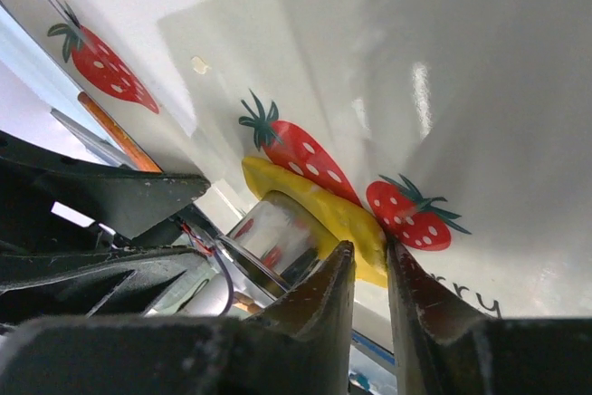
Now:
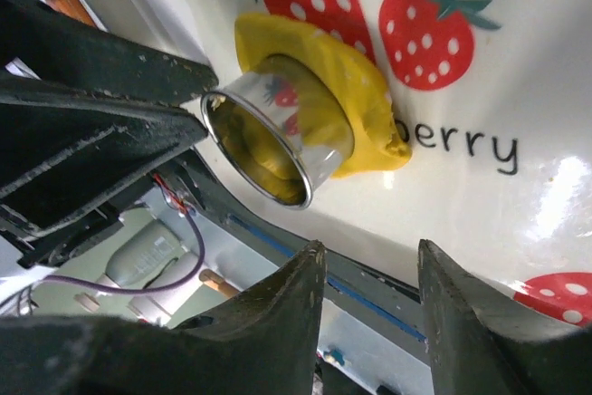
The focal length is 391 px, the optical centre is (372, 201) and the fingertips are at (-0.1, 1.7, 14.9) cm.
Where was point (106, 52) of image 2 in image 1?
[119, 186]
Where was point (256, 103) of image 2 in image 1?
[254, 245]
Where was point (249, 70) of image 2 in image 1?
[258, 197]
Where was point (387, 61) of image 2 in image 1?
[377, 221]
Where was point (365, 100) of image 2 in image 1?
[360, 239]
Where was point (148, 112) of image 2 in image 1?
[158, 257]
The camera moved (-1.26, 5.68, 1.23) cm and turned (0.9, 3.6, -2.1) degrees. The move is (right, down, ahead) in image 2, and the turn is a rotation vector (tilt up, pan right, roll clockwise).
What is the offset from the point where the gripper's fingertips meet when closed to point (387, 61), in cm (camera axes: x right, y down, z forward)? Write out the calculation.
Match in image 1: (377, 221)
Lens distortion: small
Corrected for the turn = (377, 221) rotated by (-0.9, -3.6, 2.1) degrees = (352, 227)
Parallax in y = 227 - 61 = 166 px
Pixels from centre = 227 - 201 = 26 px
Depth = (focal length * move down - pixels from centre * move ahead) / parallax = (391 * 5.68 - 26 * 1.23) / 166 = (2220.88 - 31.98) / 166 = 2188.9 / 166 = 13.2 cm
Right of the camera = (x - centre x) * depth / focal length = (387 - 372) * 13.2 / 391 = 0.5 cm
Down from the camera = (y - centre y) * depth / focal length = (61 - 201) * 13.2 / 391 = -4.7 cm
Offset = (right, down, depth) - fingertips = (0.5, -4.7, 13.2) - (-0.1, 1.7, 14.9) = (0.6, -6.4, -1.7) cm
Between the fingers? no
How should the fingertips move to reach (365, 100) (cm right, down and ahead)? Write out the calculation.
Match in image 1: (360, 239)
Lens distortion: small
Corrected for the turn = (360, 239) rotated by (-0.9, -3.6, 2.1) degrees = (334, 244)
Parallax in y = 244 - 100 = 144 px
Pixels from centre = 244 - 201 = 43 px
Depth = (focal length * move down - pixels from centre * move ahead) / parallax = (391 * 5.68 - 43 * 1.23) / 144 = (2220.88 - 52.89) / 144 = 2167.99 / 144 = 15.1 cm
Right of the camera = (x - centre x) * depth / focal length = (365 - 372) * 15.1 / 391 = -0.3 cm
Down from the camera = (y - centre y) * depth / focal length = (100 - 201) * 15.1 / 391 = -3.9 cm
Offset = (right, down, depth) - fingertips = (-0.3, -3.9, 15.1) - (-0.1, 1.7, 14.9) = (-0.2, -5.6, 0.2) cm
Between the fingers? no
